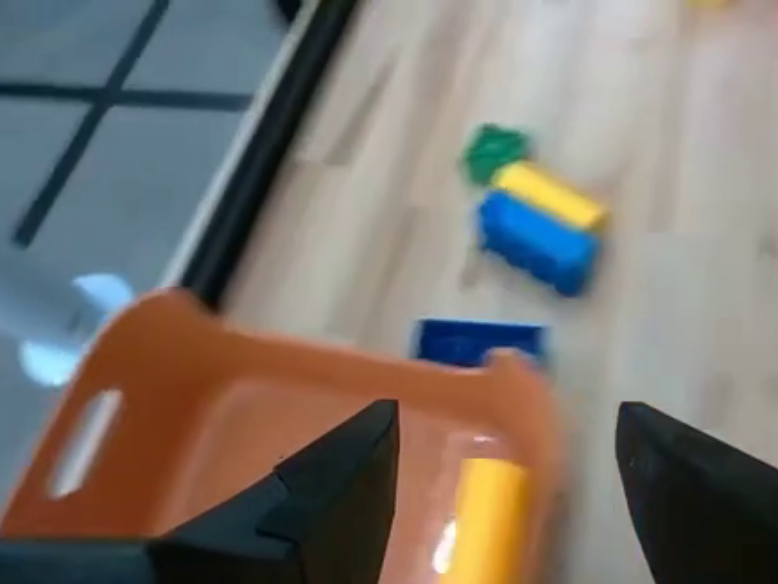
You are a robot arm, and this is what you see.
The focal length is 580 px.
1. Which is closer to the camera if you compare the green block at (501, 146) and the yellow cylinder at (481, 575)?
The yellow cylinder.
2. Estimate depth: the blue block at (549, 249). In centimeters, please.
Approx. 29.0 cm.
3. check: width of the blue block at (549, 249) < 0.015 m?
Nope.
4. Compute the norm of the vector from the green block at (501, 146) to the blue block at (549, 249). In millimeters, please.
Approx. 84 mm.
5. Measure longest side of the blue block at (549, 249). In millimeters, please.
Approx. 65 mm.
